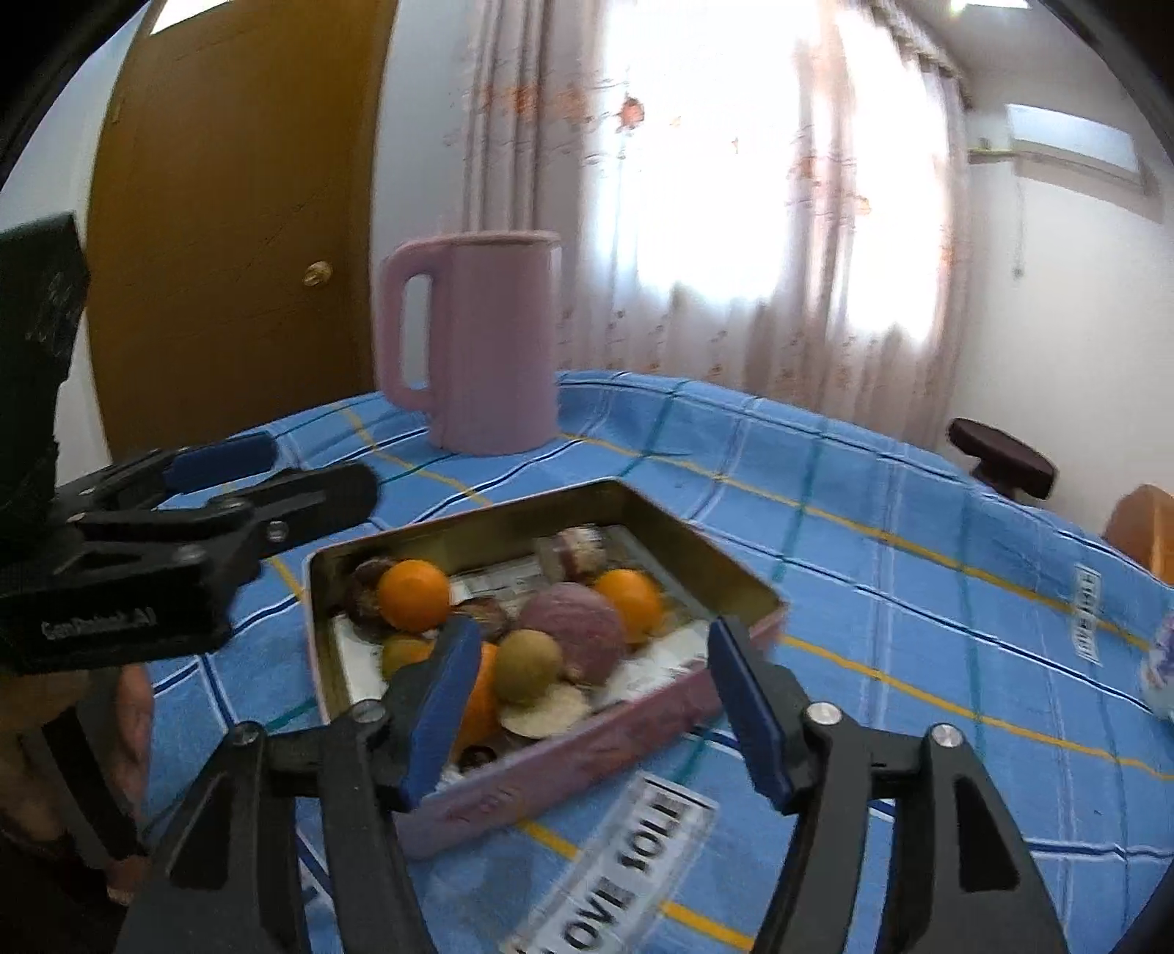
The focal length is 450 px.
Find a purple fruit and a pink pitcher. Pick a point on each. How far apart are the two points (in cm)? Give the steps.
Purple fruit: pixel (585, 624), depth ≈ 17.7 cm
Pink pitcher: pixel (491, 398), depth ≈ 40.5 cm
Offset in the image plane ≈ 17.3 cm
Depth offset = 40.5 − 17.7 = 22.8 cm
Total distance = √(offset in the image plane² + depth offset²) = √(17.3² + 22.8²) = 28.6 cm
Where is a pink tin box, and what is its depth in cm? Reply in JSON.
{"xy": [698, 581], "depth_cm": 24.6}
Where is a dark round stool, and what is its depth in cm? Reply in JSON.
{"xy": [972, 439], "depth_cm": 138.0}
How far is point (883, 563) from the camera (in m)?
0.290
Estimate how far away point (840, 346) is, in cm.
139.1
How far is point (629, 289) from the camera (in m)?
1.016
